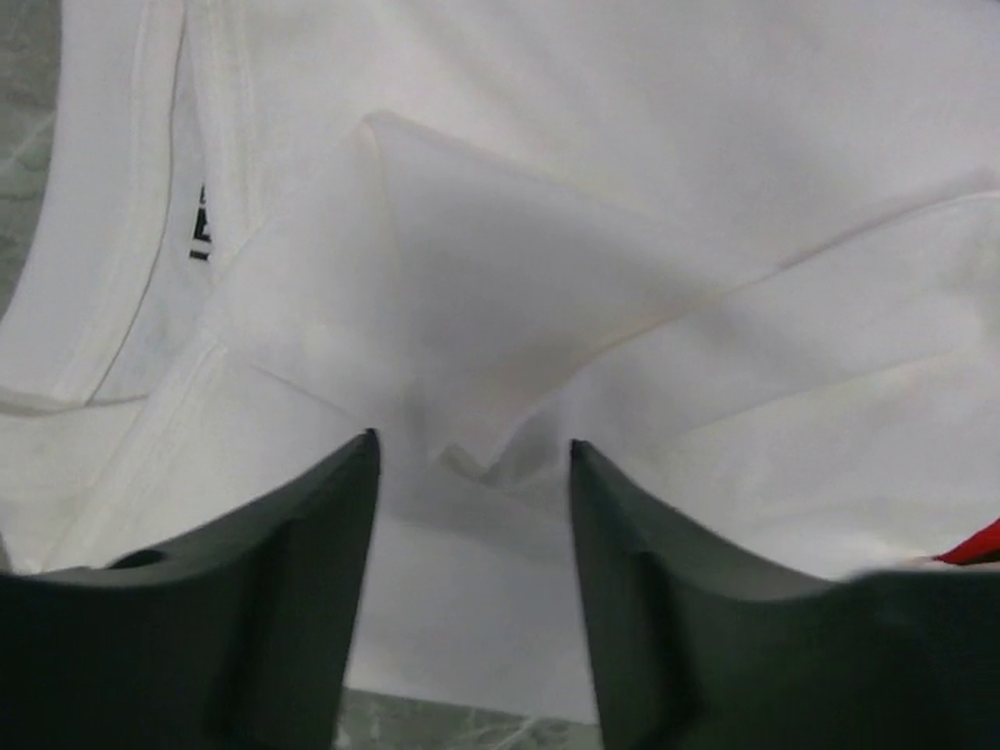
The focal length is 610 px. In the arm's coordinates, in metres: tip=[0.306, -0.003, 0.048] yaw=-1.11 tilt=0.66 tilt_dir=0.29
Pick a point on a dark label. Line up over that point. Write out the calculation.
Dark label: at (200, 224)
Spot straight below the gripper: (463, 409)
Gap right in the image ≈ -0.072 m
Gap up in the image ≈ 0.053 m
Image right, in the arm's axes = (cos(yaw), sin(yaw)) = (cos(-1.11), sin(-1.11)) = (0.445, -0.896)
Image up, in the arm's axes = (-sin(yaw), cos(yaw)) = (0.896, 0.445)
Move = gap right × image right + gap up × image up = -0.072 × (0.445, -0.896) + 0.053 × (0.896, 0.445) = (0.015, 0.088) m
Target = tip + move = (0.306, -0.003) + (0.015, 0.088) = (0.321, 0.085) m
Distance to move = √(0.015² + 0.088²) = 0.089 m
Lined up before the move (within 0.02 m)? 0.089 ≥ 0.02, so no
